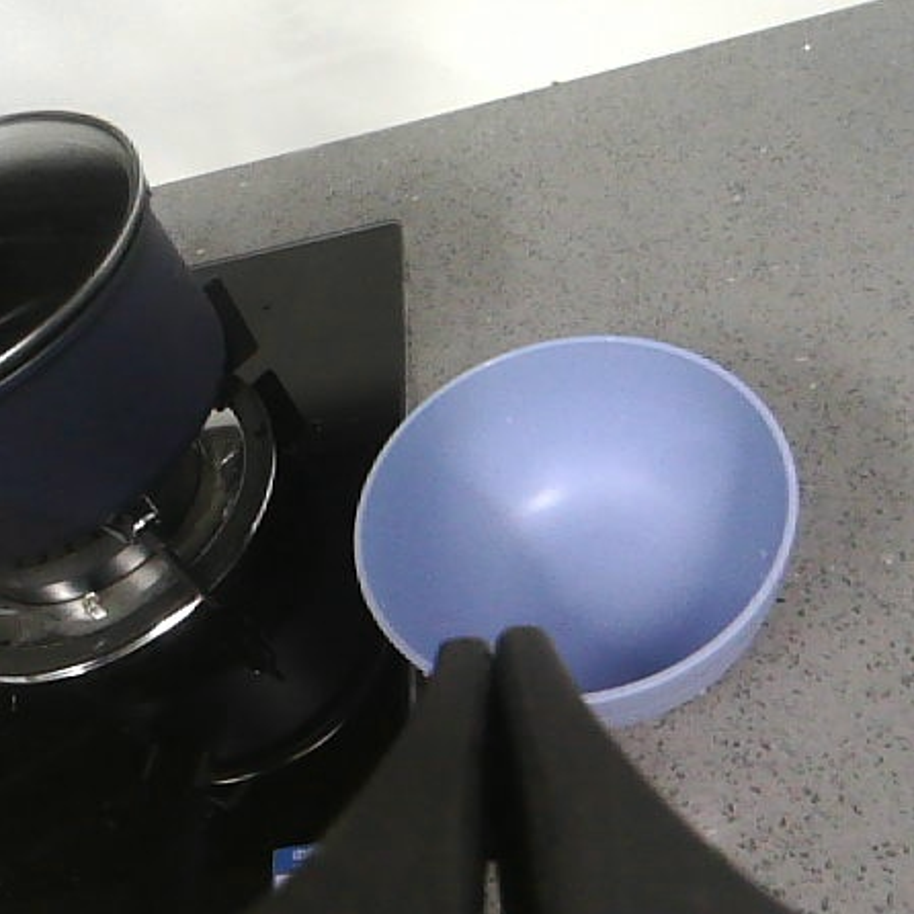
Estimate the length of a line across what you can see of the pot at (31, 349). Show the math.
Physical size ≈ 18.0 cm
Edge pixels: (28, 113), (28, 556)
Size in the image = 556 − 113 = 443 px
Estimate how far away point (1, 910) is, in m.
0.369
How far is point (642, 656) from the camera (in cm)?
36.7
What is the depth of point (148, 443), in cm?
38.5
